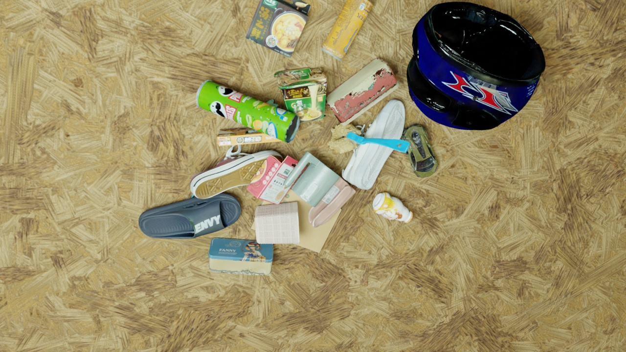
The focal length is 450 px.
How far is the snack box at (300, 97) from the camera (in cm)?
106.3
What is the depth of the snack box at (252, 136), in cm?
109.2
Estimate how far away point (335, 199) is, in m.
1.14
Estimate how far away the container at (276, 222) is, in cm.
116.6
